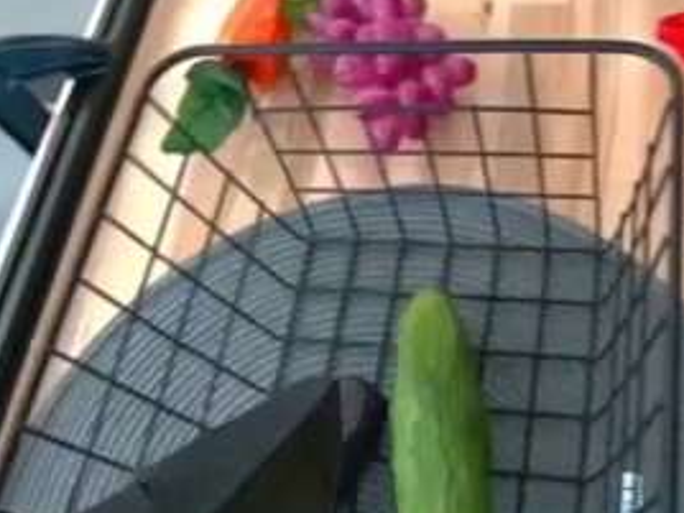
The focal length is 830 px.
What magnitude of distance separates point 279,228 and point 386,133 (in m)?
0.08

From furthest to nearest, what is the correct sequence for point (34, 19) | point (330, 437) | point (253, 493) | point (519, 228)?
1. point (34, 19)
2. point (519, 228)
3. point (330, 437)
4. point (253, 493)

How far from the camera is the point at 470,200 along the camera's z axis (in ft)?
1.40

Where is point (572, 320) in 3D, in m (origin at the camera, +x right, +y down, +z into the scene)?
(0.110, 0.030, 0.380)

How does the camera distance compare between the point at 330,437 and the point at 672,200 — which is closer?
the point at 330,437

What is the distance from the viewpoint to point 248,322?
43.6cm

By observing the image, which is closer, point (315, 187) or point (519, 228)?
point (519, 228)

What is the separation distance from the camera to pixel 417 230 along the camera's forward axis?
16.91 inches

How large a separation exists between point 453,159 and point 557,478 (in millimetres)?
180

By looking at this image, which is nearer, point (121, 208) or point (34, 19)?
point (121, 208)

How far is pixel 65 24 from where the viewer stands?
193.7 cm

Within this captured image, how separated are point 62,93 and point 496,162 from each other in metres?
0.27

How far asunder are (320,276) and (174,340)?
0.08 m

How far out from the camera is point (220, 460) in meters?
0.08

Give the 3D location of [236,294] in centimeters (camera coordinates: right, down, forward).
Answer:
(-5.3, 2.0, 44.6)

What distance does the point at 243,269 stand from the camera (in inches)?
17.71

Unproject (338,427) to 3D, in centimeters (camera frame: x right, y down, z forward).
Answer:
(0.0, 2.2, 10.6)

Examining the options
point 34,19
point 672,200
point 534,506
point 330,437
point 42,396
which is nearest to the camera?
point 330,437

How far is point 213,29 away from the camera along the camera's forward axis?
548 mm

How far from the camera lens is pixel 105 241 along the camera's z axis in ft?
1.62

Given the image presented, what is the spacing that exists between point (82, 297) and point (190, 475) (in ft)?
1.38

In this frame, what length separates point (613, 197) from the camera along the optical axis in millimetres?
405
